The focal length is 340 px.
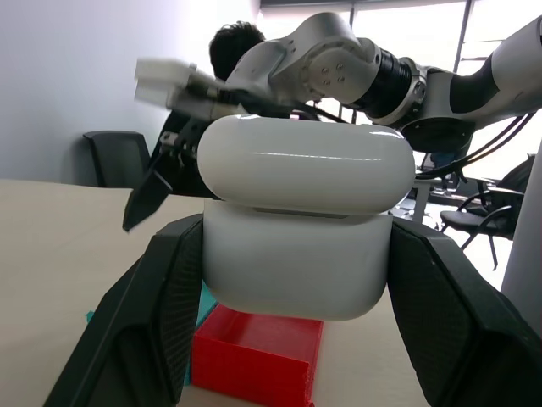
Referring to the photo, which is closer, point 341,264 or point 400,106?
point 341,264

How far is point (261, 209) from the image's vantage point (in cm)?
8.7

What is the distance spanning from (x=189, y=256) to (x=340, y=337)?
272 millimetres

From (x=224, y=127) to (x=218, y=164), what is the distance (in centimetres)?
1.0

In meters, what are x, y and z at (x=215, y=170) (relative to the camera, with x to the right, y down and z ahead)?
(-0.014, -0.009, 0.082)

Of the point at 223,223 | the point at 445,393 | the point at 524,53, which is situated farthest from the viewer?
the point at 524,53

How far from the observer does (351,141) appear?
0.081 metres

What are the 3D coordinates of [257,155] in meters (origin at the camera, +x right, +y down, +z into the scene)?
(-0.003, -0.012, 0.080)

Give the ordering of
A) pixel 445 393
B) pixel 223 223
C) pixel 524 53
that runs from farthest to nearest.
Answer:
1. pixel 524 53
2. pixel 223 223
3. pixel 445 393

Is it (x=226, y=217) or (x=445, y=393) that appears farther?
(x=226, y=217)

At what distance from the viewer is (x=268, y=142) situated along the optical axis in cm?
8.1

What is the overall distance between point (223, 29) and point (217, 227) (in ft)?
3.329

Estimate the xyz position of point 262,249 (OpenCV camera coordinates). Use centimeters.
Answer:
(-0.2, 1.1, 8.6)

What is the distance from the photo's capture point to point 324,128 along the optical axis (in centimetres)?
8.3

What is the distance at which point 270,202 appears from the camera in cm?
8.4

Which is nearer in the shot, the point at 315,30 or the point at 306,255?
the point at 306,255

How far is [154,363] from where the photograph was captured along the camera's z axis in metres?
0.064

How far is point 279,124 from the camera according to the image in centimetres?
8.4

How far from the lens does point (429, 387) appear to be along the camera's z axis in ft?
0.229

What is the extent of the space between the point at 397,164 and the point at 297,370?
166 mm

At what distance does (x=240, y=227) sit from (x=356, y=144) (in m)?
0.036

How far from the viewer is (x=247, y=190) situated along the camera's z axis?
0.082 metres

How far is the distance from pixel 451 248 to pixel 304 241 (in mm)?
34
